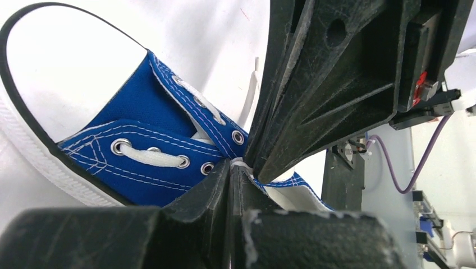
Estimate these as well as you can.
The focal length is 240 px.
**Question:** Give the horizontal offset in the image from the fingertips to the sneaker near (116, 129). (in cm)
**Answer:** left 5.6 centimetres

